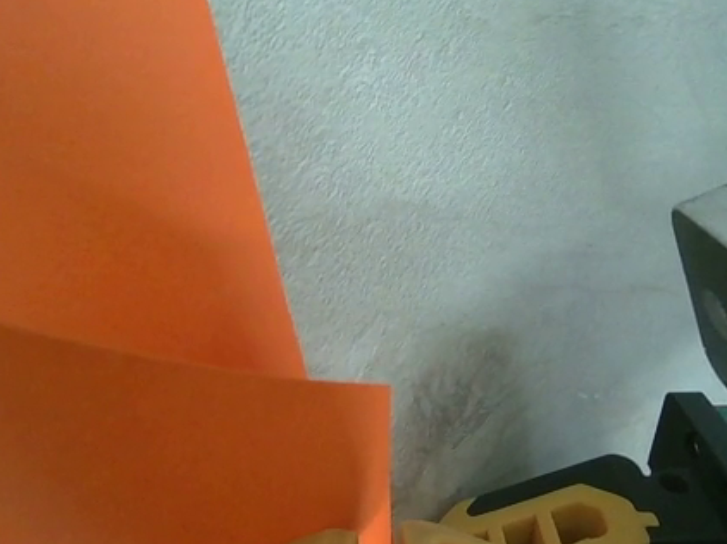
The point at (x=235, y=302) sits 10.3 centimeters from the camera.
From the viewpoint of this photo, the point at (x=548, y=284) is 16.2 centimeters away.
The camera sees the point at (x=323, y=446) at a depth of 8.2 centimeters.
As the crow flies, the point at (x=235, y=302) to the point at (x=323, y=446) is 3.1 centimeters.
The scene depth at the point at (x=621, y=522) is 13.2 centimeters.
Of the point at (x=178, y=148) and the point at (x=550, y=271), the more distant from the viewpoint is the point at (x=550, y=271).
